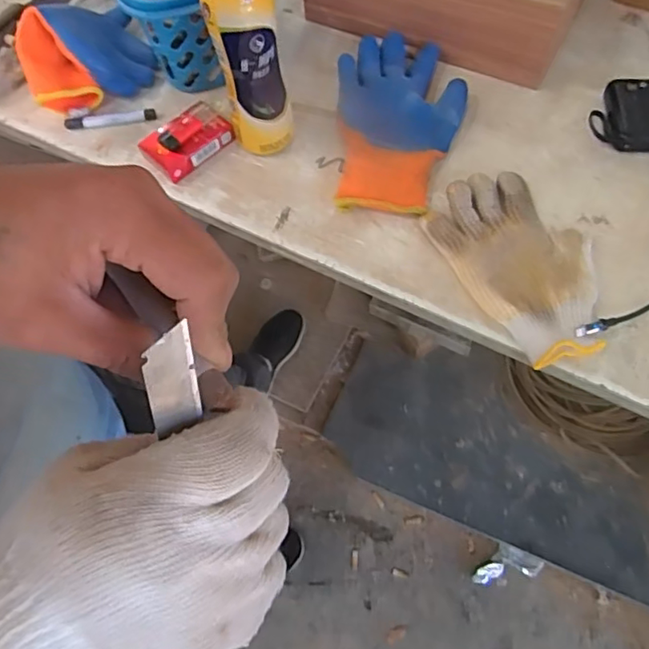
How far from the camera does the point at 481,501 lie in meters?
1.186

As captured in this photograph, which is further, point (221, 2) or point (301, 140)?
point (301, 140)

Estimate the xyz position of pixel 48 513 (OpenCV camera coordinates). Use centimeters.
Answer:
(-9.8, 6.7, 20.1)

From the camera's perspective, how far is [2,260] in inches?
7.62

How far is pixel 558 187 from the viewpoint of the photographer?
1.888ft

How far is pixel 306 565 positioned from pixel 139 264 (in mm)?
1120

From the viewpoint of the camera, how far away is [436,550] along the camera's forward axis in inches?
46.43

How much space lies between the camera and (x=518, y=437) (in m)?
1.247

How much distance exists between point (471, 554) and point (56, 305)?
114.5cm

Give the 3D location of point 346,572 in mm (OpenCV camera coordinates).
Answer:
(46, 516, 1181)

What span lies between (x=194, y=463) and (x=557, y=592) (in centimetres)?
117.7

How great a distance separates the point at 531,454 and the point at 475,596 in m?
0.315

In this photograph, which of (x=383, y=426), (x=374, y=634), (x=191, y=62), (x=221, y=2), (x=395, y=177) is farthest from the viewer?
(x=383, y=426)

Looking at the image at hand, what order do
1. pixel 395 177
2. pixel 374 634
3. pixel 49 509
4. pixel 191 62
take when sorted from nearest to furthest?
pixel 49 509 < pixel 395 177 < pixel 191 62 < pixel 374 634

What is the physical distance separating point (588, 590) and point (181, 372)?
3.950 feet

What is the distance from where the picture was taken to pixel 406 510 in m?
1.213

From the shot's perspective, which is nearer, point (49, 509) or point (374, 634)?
point (49, 509)

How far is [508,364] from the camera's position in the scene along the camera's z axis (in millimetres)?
1294

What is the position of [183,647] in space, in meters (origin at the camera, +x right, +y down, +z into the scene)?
(-0.053, 0.120, 0.211)

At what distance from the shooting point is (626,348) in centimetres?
50.5

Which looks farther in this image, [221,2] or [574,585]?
[574,585]

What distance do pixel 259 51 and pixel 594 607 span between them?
1.171 m

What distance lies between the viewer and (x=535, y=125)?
617 millimetres
